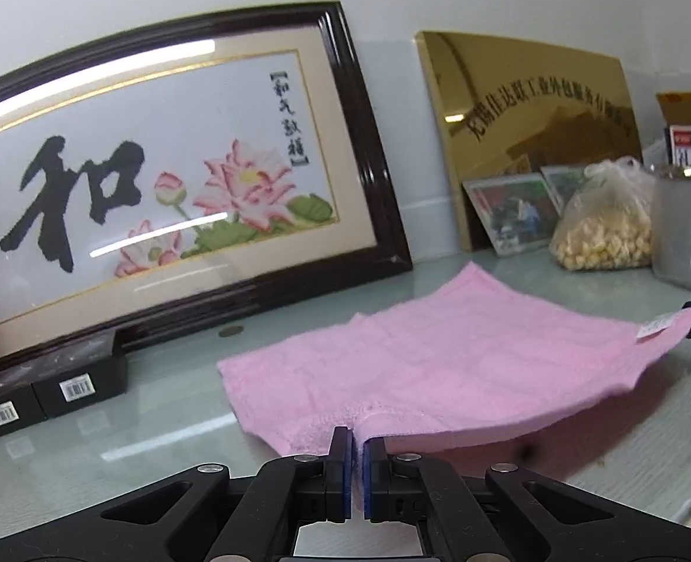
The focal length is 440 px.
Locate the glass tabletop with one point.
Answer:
(128, 441)

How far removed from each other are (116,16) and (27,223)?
0.340m

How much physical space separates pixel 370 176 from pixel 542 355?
396mm

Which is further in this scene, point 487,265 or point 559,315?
point 487,265

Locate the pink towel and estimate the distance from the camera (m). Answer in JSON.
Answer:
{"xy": [444, 359], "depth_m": 0.346}

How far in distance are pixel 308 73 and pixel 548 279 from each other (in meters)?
0.452

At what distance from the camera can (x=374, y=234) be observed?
636 mm

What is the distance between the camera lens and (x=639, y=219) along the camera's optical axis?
1.670 ft

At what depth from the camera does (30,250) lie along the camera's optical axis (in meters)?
0.490

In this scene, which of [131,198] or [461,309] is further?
[131,198]

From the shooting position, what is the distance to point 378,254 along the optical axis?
0.631 meters

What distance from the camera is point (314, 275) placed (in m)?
0.601

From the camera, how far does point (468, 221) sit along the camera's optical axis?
709 millimetres

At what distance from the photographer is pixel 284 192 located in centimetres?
60.1

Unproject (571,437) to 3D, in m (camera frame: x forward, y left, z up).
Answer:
(0.236, -0.142, -0.095)

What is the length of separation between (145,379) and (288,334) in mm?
172

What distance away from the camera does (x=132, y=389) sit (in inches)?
16.62

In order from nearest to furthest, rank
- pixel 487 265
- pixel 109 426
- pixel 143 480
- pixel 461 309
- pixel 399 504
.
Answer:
1. pixel 399 504
2. pixel 143 480
3. pixel 109 426
4. pixel 461 309
5. pixel 487 265

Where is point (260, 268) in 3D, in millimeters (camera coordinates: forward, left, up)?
(588, 116, 18)
